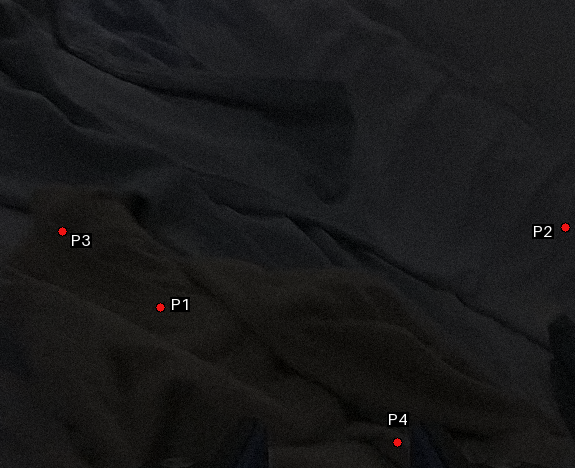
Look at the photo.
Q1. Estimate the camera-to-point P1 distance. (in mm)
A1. 289mm.

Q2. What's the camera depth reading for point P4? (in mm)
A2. 263mm.

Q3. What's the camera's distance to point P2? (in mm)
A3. 955mm.

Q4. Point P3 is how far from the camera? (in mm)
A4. 297mm.

